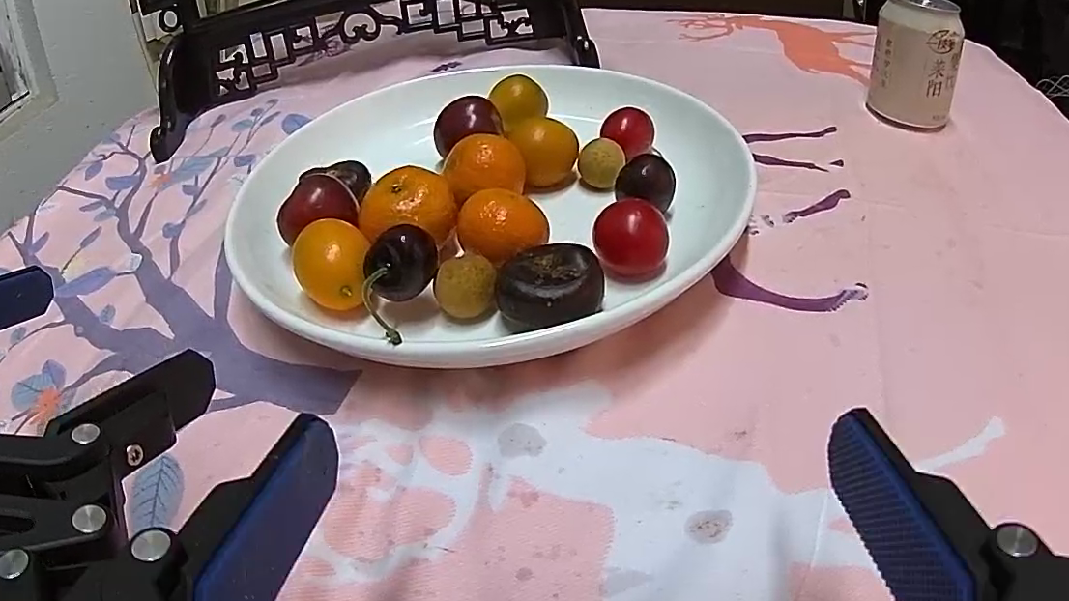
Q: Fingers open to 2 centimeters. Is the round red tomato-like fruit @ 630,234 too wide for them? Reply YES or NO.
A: YES
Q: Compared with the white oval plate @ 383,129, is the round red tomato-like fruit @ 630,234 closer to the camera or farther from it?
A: closer
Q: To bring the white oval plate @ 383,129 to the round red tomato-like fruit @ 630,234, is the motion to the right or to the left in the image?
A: right
